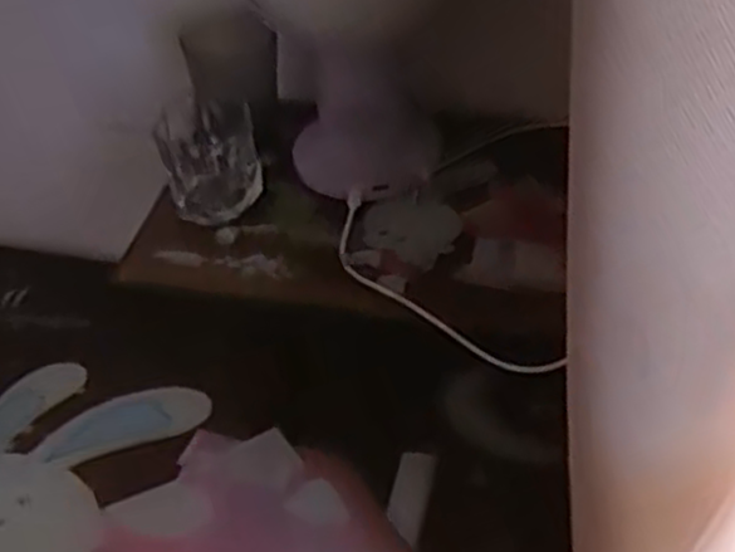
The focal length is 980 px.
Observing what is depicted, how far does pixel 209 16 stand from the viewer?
692 millimetres

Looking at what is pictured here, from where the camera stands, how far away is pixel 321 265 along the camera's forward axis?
27.22 inches

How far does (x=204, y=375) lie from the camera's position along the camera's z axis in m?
0.846

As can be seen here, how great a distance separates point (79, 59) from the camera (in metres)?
0.796

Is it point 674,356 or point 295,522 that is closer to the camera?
point 674,356

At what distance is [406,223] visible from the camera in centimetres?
72.0

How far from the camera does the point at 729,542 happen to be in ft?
1.613

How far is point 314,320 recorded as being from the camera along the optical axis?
0.799m

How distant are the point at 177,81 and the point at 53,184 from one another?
249mm

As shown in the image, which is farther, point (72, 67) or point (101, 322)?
point (101, 322)

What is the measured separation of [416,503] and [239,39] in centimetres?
40.1

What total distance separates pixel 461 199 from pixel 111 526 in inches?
15.21

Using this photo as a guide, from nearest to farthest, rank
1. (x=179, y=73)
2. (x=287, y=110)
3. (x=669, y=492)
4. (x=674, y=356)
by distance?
(x=674, y=356), (x=669, y=492), (x=179, y=73), (x=287, y=110)

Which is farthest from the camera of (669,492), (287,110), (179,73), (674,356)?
(287,110)

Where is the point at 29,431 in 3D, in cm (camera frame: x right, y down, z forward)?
(-29.5, 13.6, 83.6)

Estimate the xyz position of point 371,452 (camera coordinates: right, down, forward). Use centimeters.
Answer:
(0.3, 14.8, 82.9)

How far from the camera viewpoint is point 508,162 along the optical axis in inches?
30.37

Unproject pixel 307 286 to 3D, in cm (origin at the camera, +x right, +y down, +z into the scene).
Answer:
(-4.3, 0.7, 69.9)

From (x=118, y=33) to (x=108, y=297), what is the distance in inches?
9.95

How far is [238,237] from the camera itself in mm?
710

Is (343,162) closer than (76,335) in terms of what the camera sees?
Yes

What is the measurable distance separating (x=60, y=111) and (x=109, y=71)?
0.299 ft

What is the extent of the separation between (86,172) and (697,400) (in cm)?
69.9
